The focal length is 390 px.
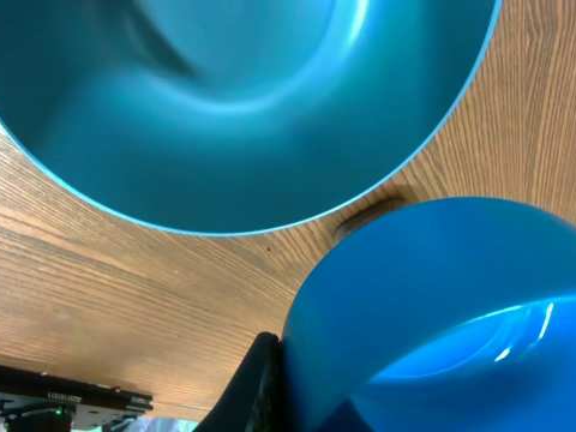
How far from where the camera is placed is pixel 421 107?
17.0 centimetres

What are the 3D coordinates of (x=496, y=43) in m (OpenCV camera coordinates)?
(0.146, -0.121, 0.268)

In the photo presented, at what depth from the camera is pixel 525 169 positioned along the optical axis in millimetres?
392

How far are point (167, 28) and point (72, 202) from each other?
15.7 centimetres

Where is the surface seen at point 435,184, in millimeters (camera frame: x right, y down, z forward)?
(141, -31, 371)

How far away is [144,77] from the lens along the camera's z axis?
184 mm

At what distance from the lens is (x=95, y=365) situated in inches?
18.21

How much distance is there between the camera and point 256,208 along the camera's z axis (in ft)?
0.633

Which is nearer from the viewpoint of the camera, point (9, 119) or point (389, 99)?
point (9, 119)

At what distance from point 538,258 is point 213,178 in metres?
0.155

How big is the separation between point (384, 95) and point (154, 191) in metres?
0.116

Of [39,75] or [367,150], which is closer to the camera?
[39,75]

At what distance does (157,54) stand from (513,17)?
231mm

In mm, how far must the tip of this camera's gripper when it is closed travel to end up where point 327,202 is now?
106

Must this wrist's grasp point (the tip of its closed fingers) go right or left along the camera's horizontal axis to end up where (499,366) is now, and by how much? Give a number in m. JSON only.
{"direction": "right", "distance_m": 0.062}

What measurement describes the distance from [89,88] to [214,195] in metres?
0.069

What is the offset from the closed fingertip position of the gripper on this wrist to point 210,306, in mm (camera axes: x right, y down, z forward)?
(-85, 65, 334)

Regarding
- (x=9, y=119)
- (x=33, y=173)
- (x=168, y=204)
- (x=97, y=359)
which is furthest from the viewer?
(x=97, y=359)

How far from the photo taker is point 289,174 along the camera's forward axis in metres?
0.202

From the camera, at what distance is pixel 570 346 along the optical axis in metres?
0.098

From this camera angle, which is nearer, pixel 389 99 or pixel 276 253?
pixel 389 99

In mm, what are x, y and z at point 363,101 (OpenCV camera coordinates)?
(38, -57, 195)

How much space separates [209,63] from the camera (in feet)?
0.638

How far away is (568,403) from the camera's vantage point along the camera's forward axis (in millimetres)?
98

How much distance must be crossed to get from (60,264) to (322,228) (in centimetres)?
22.8

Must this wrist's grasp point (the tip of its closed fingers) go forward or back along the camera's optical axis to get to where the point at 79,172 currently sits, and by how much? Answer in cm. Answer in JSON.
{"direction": "forward", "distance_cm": 5.3}

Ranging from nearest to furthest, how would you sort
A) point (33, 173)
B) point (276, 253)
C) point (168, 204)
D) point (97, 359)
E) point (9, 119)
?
point (9, 119) → point (168, 204) → point (33, 173) → point (276, 253) → point (97, 359)
